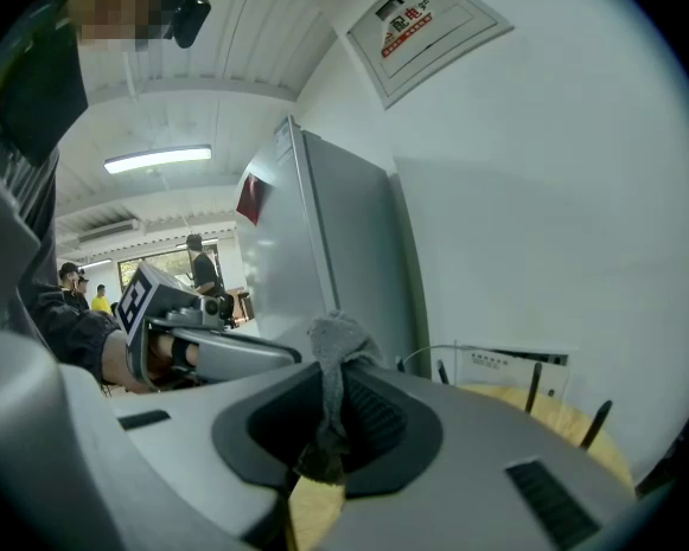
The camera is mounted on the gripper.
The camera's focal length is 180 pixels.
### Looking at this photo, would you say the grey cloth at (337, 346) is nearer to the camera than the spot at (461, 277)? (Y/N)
Y.

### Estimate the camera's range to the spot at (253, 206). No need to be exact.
The spot at (253, 206) sits 534 millimeters from the camera.

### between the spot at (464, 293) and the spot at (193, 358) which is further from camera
From the camera's viewpoint, the farther of the spot at (464, 293) and the spot at (193, 358) is the spot at (464, 293).

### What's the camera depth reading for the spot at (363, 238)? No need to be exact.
Relative to the camera, the spot at (363, 238) sits at a depth of 567 millimeters.

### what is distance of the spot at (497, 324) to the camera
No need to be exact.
The spot at (497, 324) appears at a camera distance of 386 millimeters.

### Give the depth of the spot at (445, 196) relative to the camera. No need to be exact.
In camera coordinates, the spot at (445, 196) has a depth of 433 millimeters.

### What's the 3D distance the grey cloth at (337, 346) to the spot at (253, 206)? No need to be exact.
A straight line from the grey cloth at (337, 346) to the spot at (253, 206) would be 594 millimeters long.

